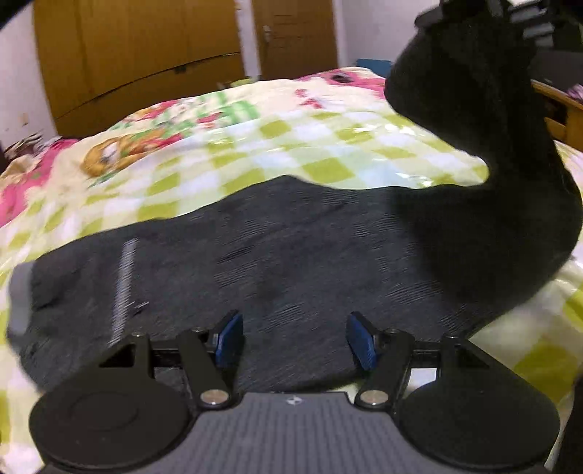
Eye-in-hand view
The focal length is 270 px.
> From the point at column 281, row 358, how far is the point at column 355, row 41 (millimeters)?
3132 millimeters
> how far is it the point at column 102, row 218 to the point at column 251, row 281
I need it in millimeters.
245 millimeters
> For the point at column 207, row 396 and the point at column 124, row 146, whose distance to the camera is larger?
the point at column 124, row 146
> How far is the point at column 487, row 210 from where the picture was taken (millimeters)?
229 millimeters
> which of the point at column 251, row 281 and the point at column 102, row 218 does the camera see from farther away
the point at column 102, row 218
